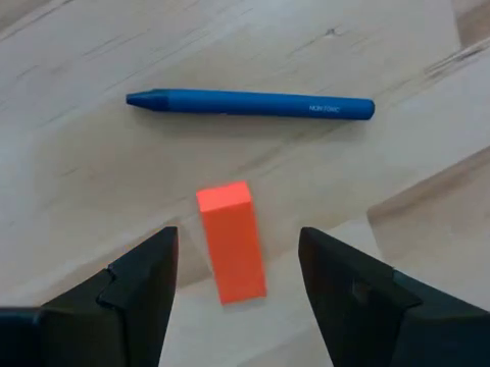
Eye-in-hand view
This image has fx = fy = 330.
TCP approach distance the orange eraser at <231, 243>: 2 centimeters.
